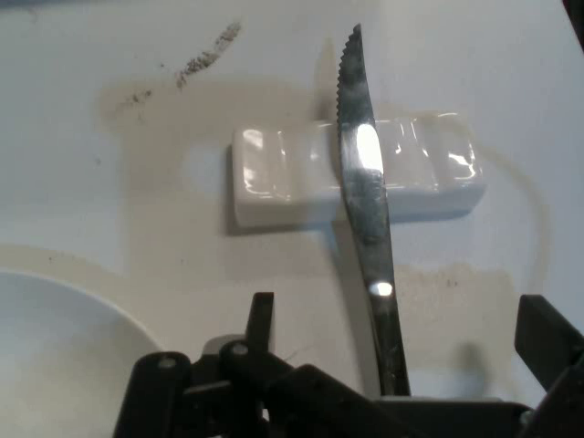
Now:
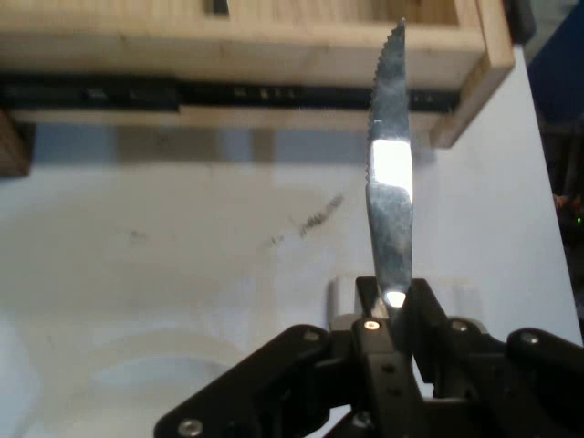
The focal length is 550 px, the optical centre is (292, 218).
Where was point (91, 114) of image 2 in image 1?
out of view
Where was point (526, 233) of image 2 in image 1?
[521, 41]
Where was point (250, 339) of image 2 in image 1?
[101, 244]
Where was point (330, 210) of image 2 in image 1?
[223, 47]
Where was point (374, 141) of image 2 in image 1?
moved
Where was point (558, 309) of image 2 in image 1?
out of view
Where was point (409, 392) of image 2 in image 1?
on the gripper
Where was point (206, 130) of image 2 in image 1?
out of view
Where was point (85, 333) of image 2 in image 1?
out of view
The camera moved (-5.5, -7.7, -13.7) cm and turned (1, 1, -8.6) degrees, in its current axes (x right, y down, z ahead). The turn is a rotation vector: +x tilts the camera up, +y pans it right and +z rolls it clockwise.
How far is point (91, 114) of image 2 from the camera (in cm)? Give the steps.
Same point in image 1: out of view, so can't triangulate
Depth by eye ≈ 36.3 cm
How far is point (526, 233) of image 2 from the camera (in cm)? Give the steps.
Same point in image 1: (521, 41)
Lens distortion: small
With the camera's turn undone = (521, 41) rotated by (-1, -1, 8.6) degrees = (532, 88)
Parallax in y = 88 − 233 = -145 px
Pixels from centre = 88 − 218 = -130 px
Depth = (focal length × move down − pixels from centre × move ahead) / parallax = (550 × (-7.7) − (-130) × (-13.7)) / (-145) = (-4235 − 1781) / (-145) = -6016 / (-145) = 41.5 cm
